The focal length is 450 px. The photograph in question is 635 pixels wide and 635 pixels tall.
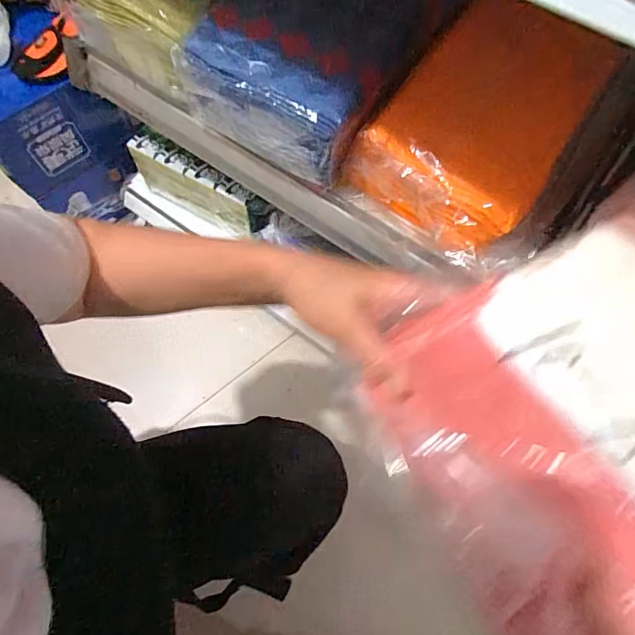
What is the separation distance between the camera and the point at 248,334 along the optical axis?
86.4cm

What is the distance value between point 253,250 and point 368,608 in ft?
2.180

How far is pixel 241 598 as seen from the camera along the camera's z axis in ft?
2.435

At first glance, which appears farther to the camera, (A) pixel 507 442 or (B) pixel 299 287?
(B) pixel 299 287

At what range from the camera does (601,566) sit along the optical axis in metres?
0.225

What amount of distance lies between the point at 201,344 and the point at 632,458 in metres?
0.732

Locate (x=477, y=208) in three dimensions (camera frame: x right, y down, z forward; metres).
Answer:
(0.142, -0.099, 0.407)

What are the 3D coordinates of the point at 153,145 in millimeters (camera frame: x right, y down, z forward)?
(-256, -269, 684)

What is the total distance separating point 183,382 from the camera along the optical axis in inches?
32.39

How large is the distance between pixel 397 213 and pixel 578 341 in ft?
0.929

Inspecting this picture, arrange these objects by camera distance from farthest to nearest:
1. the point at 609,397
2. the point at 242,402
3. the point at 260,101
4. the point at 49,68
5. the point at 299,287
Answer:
the point at 242,402
the point at 49,68
the point at 260,101
the point at 299,287
the point at 609,397

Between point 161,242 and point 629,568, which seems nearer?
point 629,568

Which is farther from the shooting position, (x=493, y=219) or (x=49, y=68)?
(x=49, y=68)

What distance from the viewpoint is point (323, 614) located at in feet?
2.415

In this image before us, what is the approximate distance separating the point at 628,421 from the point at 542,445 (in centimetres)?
3.9

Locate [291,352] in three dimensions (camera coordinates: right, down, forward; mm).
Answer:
(-51, 65, 870)

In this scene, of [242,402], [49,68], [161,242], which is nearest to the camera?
[161,242]

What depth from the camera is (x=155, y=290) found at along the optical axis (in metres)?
0.349

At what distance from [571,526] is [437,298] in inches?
5.16

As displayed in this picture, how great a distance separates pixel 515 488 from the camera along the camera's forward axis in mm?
247

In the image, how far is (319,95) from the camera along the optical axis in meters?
0.394

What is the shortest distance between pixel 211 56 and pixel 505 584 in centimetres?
46.8

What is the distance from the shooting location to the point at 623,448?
0.210m
